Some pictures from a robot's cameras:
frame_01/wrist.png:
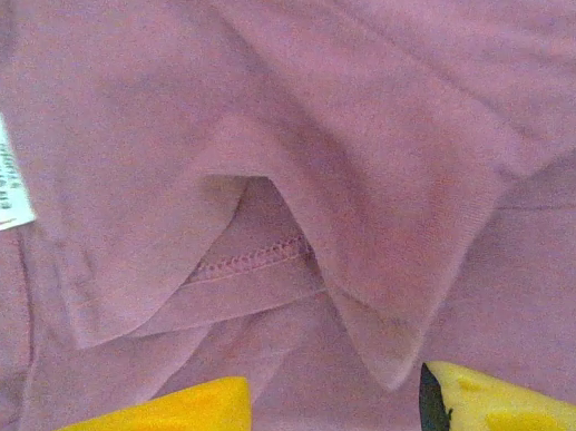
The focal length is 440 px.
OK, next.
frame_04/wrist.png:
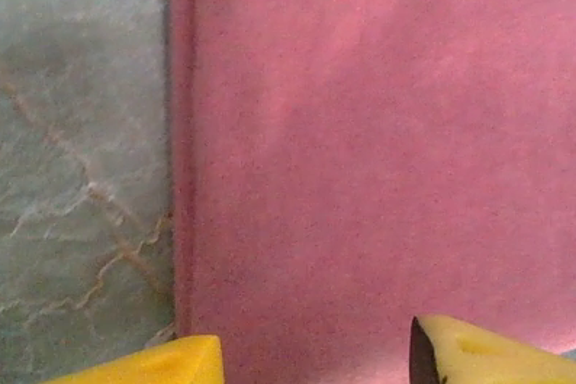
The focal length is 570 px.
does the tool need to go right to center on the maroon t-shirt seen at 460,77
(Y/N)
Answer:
Y.
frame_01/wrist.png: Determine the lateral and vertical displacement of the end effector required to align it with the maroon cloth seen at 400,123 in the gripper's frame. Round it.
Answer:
Right by 2 cm, up by 4 cm.
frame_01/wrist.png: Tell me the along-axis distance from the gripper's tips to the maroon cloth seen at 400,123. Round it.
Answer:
6 cm.
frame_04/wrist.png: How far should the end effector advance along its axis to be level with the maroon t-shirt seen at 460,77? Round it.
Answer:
6 cm.
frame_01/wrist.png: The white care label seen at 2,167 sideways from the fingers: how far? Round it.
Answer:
Left by 12 cm.
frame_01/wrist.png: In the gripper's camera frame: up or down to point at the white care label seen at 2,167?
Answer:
Up.
